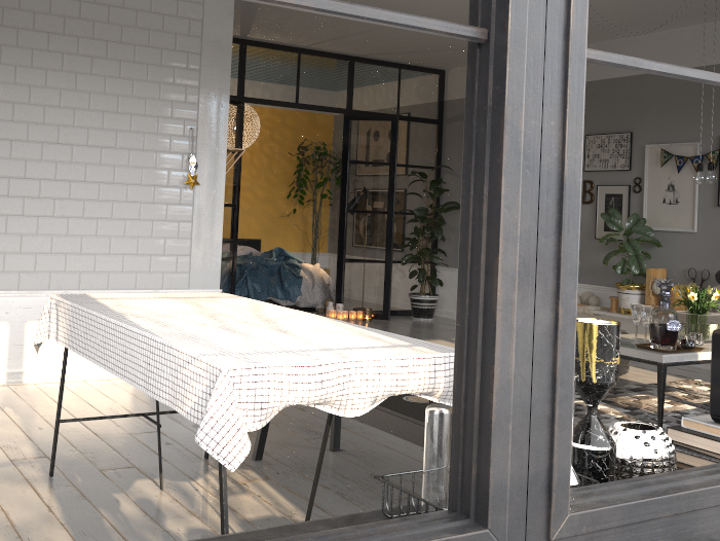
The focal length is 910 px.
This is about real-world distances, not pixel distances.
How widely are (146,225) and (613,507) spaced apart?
552 centimetres

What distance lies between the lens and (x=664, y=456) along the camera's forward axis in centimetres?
134

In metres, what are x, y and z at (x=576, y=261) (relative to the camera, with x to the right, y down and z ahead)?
(0.25, -0.01, 1.05)

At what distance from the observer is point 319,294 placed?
1070cm

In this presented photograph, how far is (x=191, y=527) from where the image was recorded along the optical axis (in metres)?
3.49

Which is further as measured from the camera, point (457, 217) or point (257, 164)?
point (257, 164)

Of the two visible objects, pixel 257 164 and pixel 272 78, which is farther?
pixel 257 164

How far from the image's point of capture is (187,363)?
258cm

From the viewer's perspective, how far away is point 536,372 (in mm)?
1038

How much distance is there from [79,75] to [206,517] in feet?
11.5

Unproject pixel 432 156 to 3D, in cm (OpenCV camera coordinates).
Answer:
(89, -138, 1099)

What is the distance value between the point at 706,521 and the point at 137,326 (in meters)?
2.18

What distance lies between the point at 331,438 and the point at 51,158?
2762 millimetres

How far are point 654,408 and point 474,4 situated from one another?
17.6ft

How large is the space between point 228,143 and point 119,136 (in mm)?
3163

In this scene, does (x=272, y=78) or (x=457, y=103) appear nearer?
(x=272, y=78)

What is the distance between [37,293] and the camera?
5.98 metres

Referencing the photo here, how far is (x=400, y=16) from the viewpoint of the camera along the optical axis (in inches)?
36.7

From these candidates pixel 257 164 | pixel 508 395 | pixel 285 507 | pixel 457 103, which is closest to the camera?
pixel 508 395

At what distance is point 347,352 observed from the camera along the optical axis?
8.82ft

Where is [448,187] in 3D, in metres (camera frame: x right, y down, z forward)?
(1.07, -1.00, 10.94)

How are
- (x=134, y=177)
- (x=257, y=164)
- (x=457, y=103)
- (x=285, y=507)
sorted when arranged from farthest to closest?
(x=257, y=164) > (x=457, y=103) > (x=134, y=177) > (x=285, y=507)

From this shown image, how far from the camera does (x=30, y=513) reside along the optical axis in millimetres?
3563
